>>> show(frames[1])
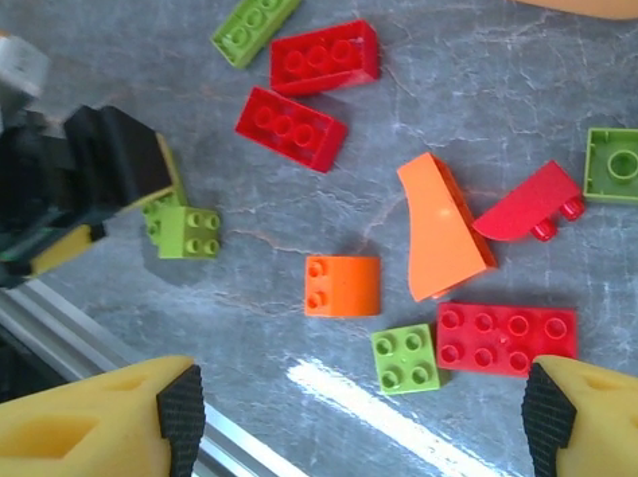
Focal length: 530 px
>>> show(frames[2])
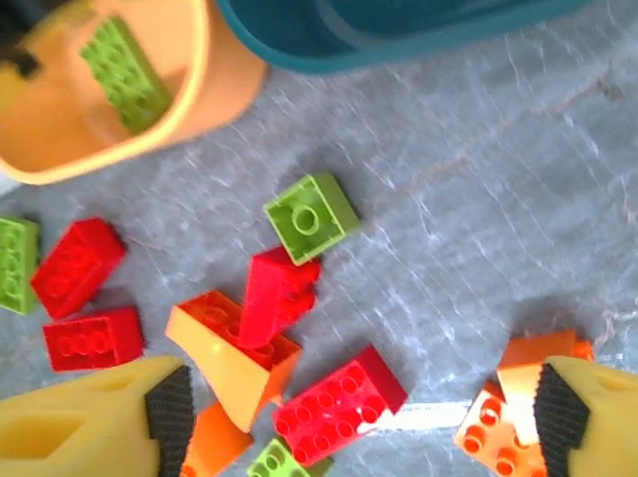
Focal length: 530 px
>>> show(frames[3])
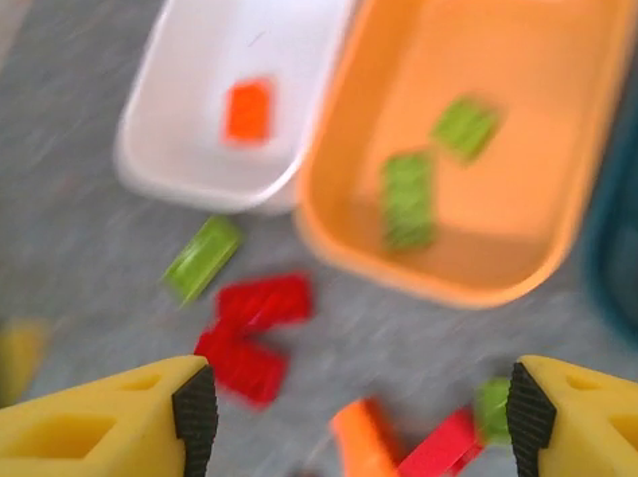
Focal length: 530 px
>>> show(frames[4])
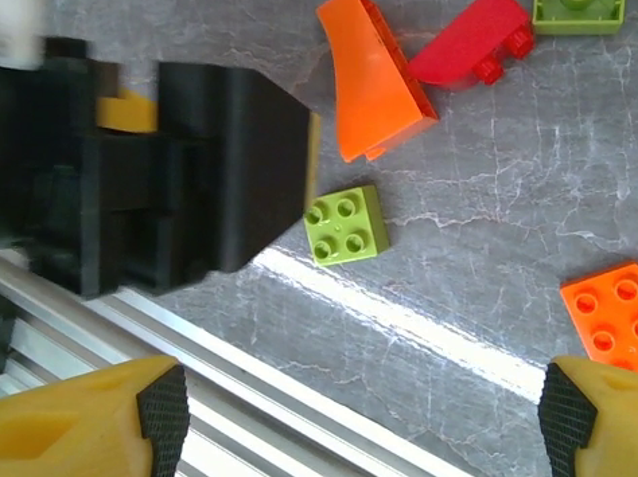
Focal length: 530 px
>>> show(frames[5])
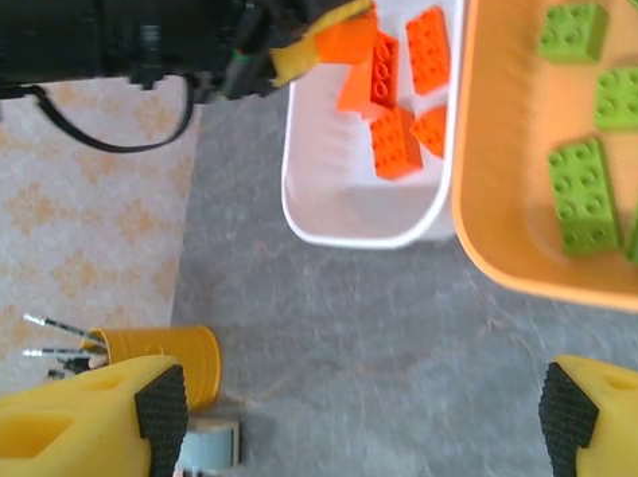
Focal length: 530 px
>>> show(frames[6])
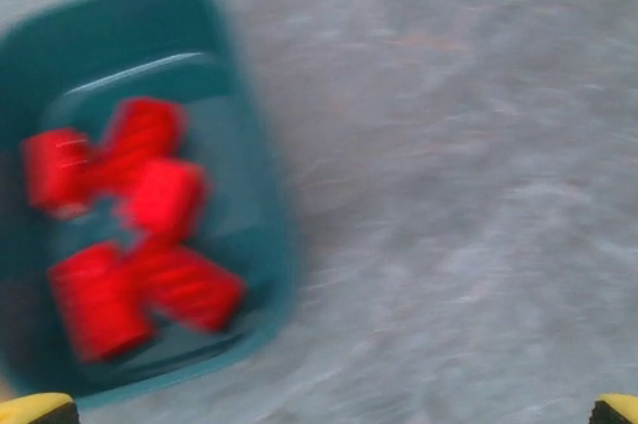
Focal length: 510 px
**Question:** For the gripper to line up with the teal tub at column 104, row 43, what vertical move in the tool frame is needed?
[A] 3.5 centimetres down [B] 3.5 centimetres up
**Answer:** B

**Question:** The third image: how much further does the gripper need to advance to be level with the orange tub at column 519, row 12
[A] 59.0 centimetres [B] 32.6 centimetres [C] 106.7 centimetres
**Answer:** B

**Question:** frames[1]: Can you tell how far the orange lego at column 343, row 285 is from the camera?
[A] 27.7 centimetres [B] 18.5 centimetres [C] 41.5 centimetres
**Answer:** A

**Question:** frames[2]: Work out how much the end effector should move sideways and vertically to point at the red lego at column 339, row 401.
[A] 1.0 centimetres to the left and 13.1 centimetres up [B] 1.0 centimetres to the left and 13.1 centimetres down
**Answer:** B

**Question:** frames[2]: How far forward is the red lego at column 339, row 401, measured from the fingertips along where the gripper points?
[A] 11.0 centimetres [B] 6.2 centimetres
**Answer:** A

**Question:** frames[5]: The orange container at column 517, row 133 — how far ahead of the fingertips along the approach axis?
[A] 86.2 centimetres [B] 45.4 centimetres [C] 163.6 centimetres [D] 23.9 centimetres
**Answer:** D

